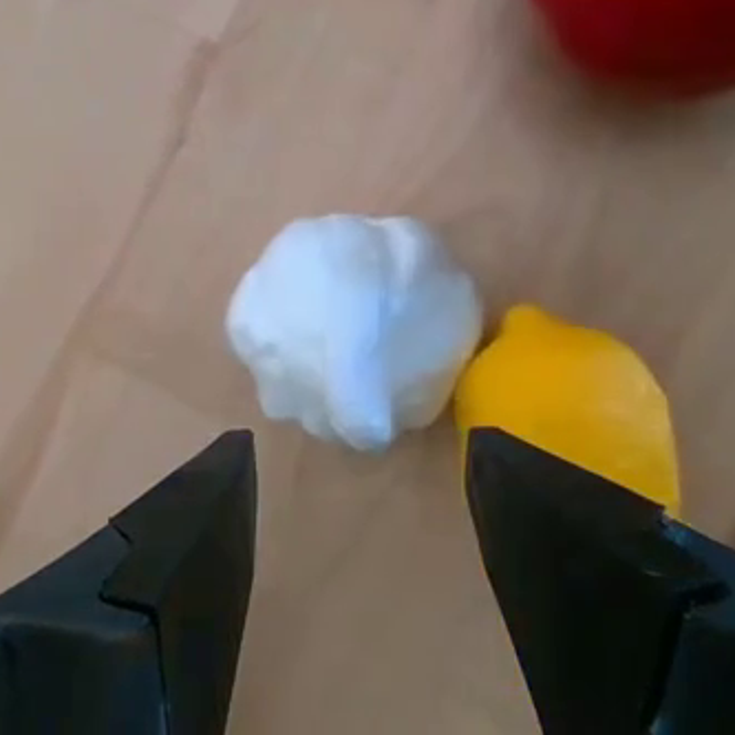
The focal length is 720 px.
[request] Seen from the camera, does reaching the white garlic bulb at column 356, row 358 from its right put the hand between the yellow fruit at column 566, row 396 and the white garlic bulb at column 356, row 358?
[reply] yes
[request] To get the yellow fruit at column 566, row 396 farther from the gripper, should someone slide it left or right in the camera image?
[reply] right
